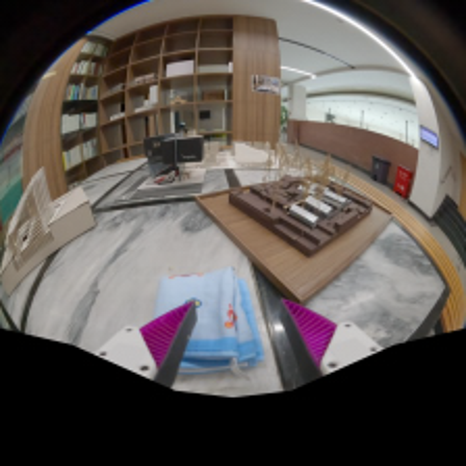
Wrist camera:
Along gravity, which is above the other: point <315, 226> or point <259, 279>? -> Point <315, 226>.
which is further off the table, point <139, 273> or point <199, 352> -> Point <199, 352>.
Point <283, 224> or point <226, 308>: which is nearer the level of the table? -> Point <283, 224>.
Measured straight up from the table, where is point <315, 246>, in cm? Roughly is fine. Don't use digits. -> Two centimetres.
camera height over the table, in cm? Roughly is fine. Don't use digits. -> Twenty-three centimetres.
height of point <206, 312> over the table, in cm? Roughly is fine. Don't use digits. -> Three centimetres.
